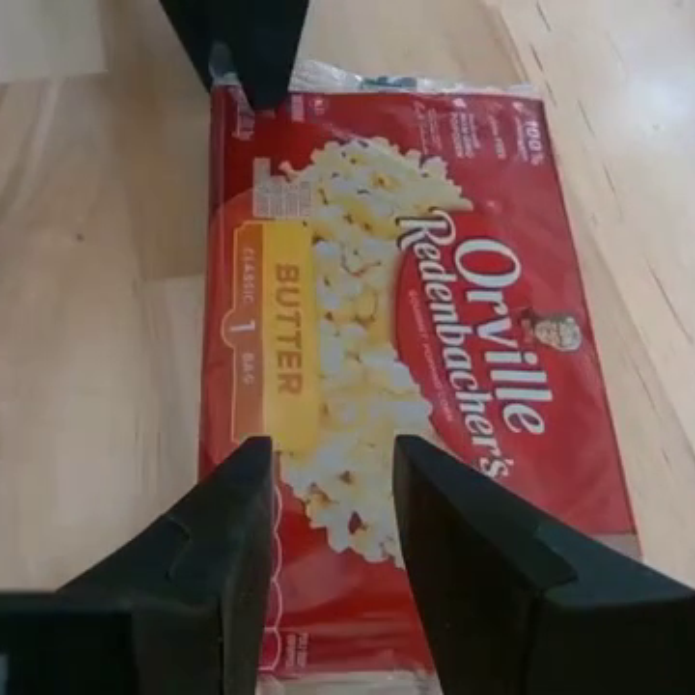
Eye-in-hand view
From the hand's current position, the popcorn bag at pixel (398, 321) is to the right.
